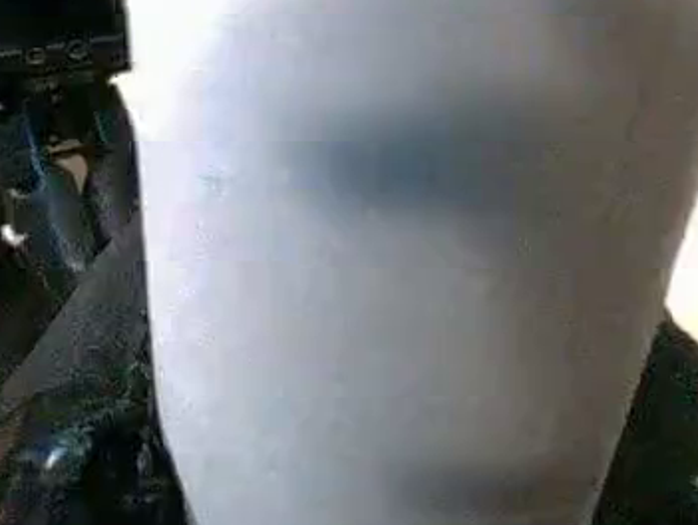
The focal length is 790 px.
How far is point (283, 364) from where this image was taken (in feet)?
0.195

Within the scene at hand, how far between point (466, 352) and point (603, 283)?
1.1 centimetres

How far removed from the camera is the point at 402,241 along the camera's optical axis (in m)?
0.053

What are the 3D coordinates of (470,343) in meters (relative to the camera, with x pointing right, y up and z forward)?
(0.009, -0.006, 0.058)

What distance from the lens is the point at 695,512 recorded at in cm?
7.0

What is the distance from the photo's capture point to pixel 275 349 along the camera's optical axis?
0.059 metres

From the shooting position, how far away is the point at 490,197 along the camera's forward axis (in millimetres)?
52

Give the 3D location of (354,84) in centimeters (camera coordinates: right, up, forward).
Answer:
(0.0, 1.1, 4.8)

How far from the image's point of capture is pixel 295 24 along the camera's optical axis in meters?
0.047

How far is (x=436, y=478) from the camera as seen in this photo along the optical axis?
0.066 m

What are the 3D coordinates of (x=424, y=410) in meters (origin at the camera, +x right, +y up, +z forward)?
(0.006, -0.011, 0.061)

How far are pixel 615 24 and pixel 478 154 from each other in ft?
0.036

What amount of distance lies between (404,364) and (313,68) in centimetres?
2.3

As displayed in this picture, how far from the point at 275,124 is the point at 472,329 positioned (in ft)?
0.067

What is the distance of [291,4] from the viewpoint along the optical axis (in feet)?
0.151

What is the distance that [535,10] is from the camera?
4.6cm
